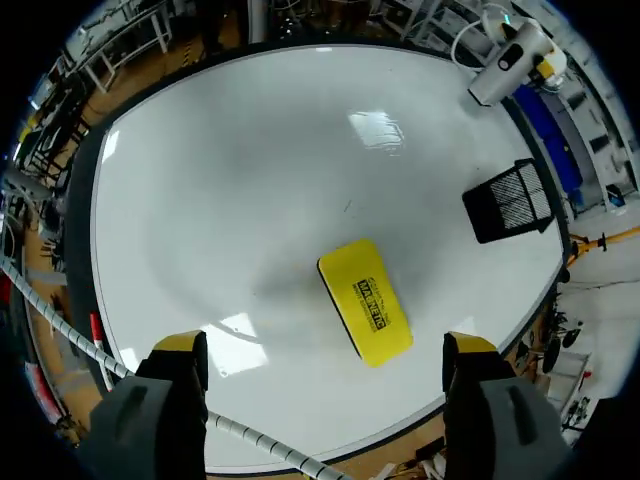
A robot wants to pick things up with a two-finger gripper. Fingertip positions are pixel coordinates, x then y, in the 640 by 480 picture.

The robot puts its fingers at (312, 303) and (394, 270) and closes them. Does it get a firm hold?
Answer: Yes

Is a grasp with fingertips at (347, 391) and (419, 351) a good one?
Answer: No

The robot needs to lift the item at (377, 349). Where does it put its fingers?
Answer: [[327, 321], [396, 286]]

